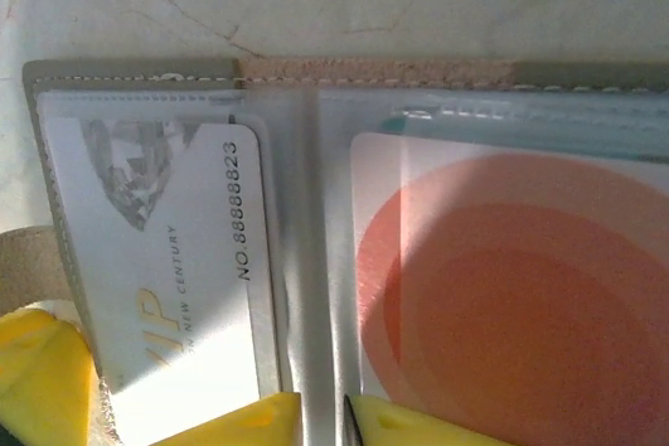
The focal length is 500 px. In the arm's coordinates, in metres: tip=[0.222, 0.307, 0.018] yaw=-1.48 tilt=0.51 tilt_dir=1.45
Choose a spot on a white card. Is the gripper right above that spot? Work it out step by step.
White card: at (173, 256)
Spot straight below the gripper: (332, 411)
Error right in the image ≈ -0.034 m
Error up in the image ≈ 0.027 m
Image right, in the arm's axes = (cos(yaw), sin(yaw)) = (cos(-1.48), sin(-1.48)) = (0.091, -0.996)
Image up, in the arm's axes = (-sin(yaw), cos(yaw)) = (0.996, 0.091)
Move = error right × image right + error up × image up = -0.034 × (0.091, -0.996) + 0.027 × (0.996, 0.091) = (0.024, 0.036) m
Goal = tip + move = (0.222, 0.307) + (0.024, 0.036) = (0.246, 0.343) m
Distance to move = √(0.024² + 0.036²) = 0.043 m
Lined up (within 0.02 m)? 0.043 ≥ 0.02, so no
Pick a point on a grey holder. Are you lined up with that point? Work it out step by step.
Grey holder: at (131, 74)
Spot straight below the gripper: (332, 411)
Error right in the image ≈ -0.047 m
Error up in the image ≈ 0.060 m
Image right, in the arm's axes = (cos(yaw), sin(yaw)) = (cos(-1.48), sin(-1.48)) = (0.091, -0.996)
Image up, in the arm's axes = (-sin(yaw), cos(yaw)) = (0.996, 0.091)
Move = error right × image right + error up × image up = -0.047 × (0.091, -0.996) + 0.060 × (0.996, 0.091) = (0.055, 0.052) m
Goal = tip + move = (0.222, 0.307) + (0.055, 0.052) = (0.277, 0.359) m
Distance to move = √(0.055² + 0.052²) = 0.076 m
Lined up (within 0.02 m)? 0.076 ≥ 0.02, so no
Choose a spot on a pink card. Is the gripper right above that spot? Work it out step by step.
Pink card: at (528, 305)
Spot straight below the gripper: (332, 411)
Error right in the image ≈ 0.031 m
Error up in the image ≈ 0.032 m
Image right, in the arm's axes = (cos(yaw), sin(yaw)) = (cos(-1.48), sin(-1.48)) = (0.091, -0.996)
Image up, in the arm's axes = (-sin(yaw), cos(yaw)) = (0.996, 0.091)
Move = error right × image right + error up × image up = 0.031 × (0.091, -0.996) + 0.032 × (0.996, 0.091) = (0.035, -0.028) m
Goal = tip + move = (0.222, 0.307) + (0.035, -0.028) = (0.257, 0.279) m
Distance to move = √(0.035² + (-0.028)²) = 0.045 m
Lined up (within 0.02 m)? 0.045 ≥ 0.02, so no
